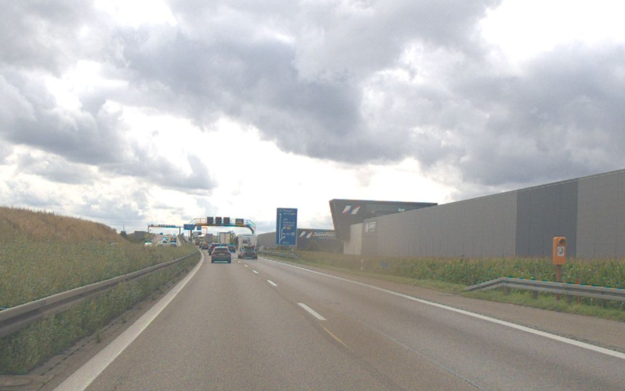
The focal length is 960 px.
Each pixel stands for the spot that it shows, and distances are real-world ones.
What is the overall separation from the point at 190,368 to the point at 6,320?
2376 mm

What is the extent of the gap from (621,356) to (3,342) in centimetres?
875

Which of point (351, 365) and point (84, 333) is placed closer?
point (351, 365)

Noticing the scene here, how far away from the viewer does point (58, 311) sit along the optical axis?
13783 millimetres

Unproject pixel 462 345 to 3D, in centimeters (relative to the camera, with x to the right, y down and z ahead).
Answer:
(238, 228, 1529)

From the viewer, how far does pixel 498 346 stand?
15.4 meters

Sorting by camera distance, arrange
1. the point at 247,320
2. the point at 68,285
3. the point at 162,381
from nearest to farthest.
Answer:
the point at 162,381 → the point at 68,285 → the point at 247,320

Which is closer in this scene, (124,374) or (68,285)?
(124,374)

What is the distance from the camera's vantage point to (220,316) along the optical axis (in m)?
20.6

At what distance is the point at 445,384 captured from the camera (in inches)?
429

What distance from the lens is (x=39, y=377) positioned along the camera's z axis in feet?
35.4

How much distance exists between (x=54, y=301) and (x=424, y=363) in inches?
204

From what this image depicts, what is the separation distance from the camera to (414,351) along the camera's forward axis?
559 inches

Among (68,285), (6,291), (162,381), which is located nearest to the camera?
(162,381)

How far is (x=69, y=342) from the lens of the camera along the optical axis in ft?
45.7

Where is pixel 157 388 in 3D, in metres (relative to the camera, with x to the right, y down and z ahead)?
(-1.66, 1.97, 10.10)

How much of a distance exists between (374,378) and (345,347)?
11.7ft

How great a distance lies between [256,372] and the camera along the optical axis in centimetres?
1142

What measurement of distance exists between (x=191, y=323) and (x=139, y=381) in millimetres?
8208

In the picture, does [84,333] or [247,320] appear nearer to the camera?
[84,333]

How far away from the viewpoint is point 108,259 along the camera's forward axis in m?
21.0

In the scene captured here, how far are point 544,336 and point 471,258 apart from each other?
3451 centimetres

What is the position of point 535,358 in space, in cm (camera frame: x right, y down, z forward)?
(316, 221, 1372)
